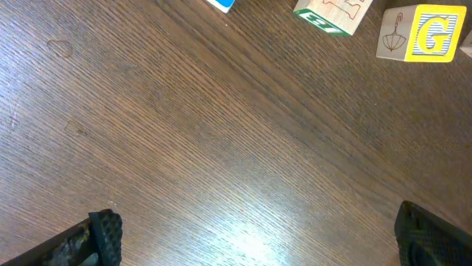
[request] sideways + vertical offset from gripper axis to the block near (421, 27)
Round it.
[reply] Right by 0.10 metres / up by 0.06 metres.
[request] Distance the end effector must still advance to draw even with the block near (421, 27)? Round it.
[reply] 0.08 metres.
